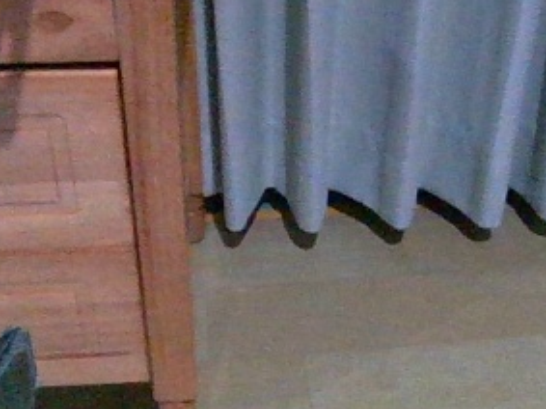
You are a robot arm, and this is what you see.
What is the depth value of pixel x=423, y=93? about 0.904 meters
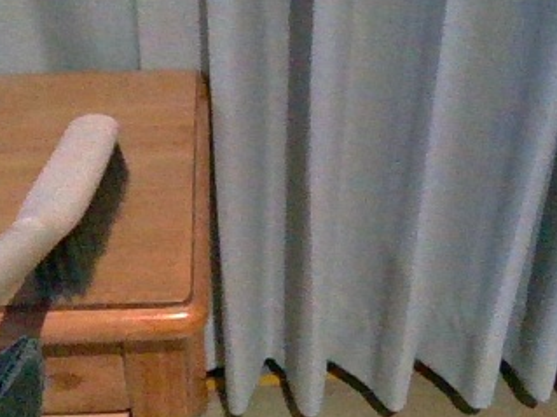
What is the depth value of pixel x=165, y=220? about 0.485 meters
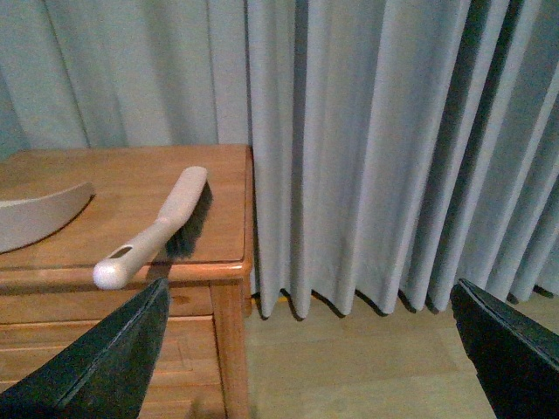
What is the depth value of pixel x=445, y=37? about 0.647 meters
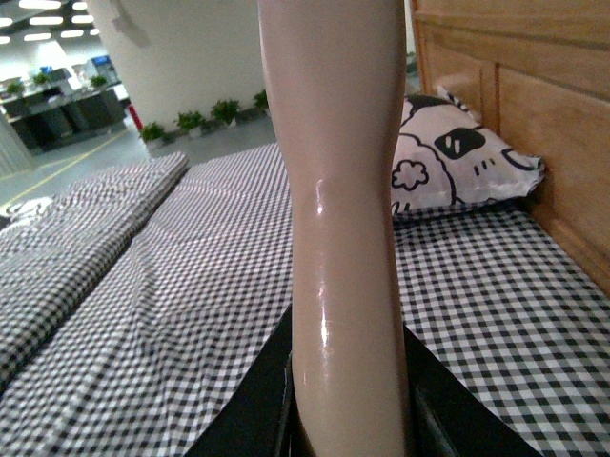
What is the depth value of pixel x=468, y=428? about 0.063 meters
